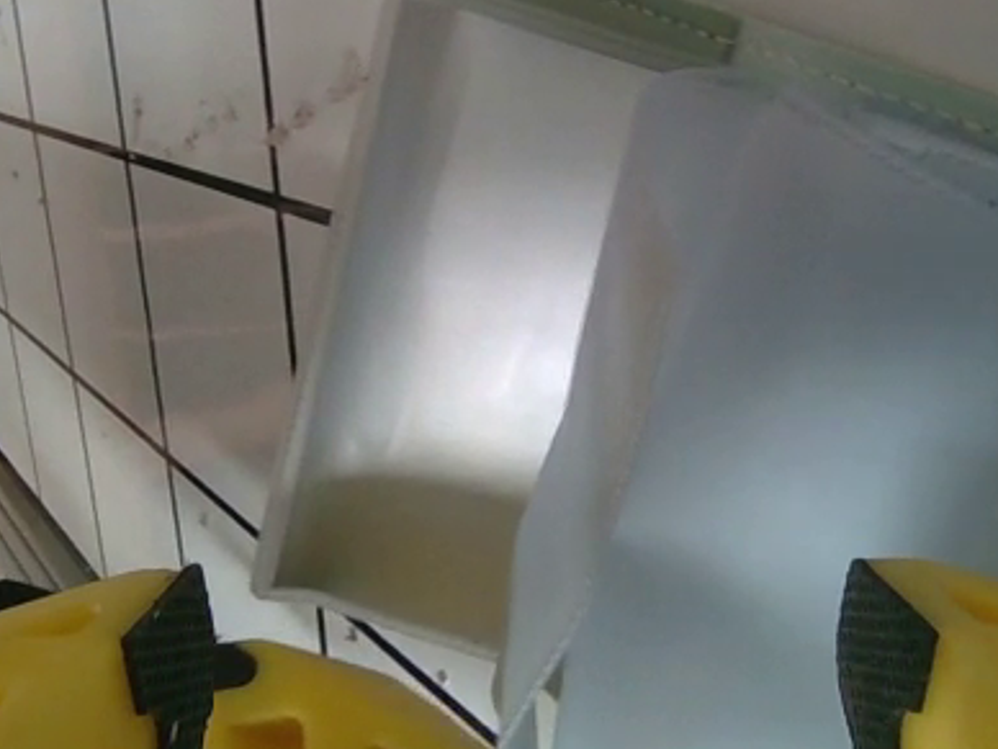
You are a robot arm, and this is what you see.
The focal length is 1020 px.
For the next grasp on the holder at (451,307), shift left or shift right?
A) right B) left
B) left

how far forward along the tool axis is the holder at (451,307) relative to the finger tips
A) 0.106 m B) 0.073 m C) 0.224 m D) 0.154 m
B) 0.073 m

